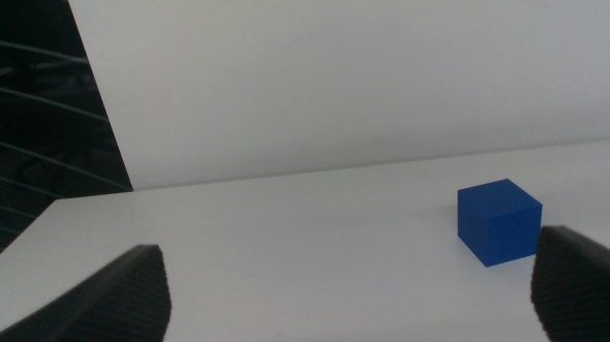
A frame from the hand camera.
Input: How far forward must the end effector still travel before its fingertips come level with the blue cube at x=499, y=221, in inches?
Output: 9.3 inches.
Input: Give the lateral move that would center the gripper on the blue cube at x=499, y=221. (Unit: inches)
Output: Right by 5.3 inches.
